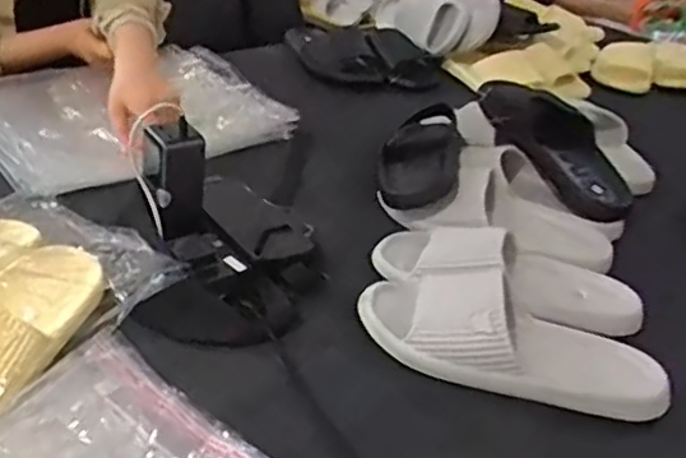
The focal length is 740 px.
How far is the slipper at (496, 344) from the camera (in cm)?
65.9
